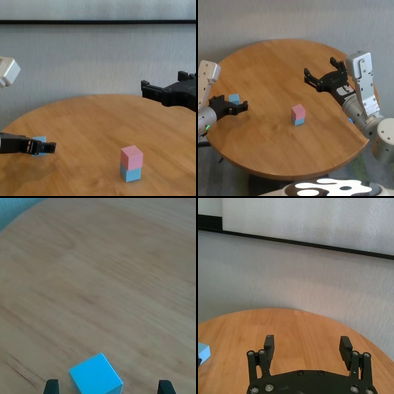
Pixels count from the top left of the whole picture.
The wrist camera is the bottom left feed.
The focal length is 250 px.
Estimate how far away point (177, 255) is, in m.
0.307
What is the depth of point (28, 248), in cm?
31.5
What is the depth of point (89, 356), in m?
0.227
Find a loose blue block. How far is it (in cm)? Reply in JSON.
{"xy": [96, 383], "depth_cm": 18.0}
